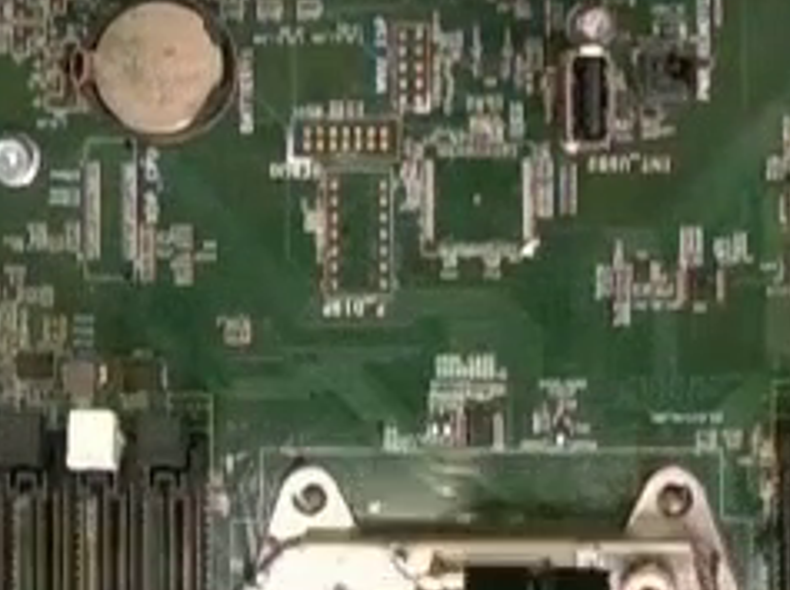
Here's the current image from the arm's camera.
- the coin battery @ [161, 75] depth (mm): 200
- the coin battery @ [161, 75] physical width (mm): 20
- camera depth of the motherboard @ [505, 205] (mm): 204
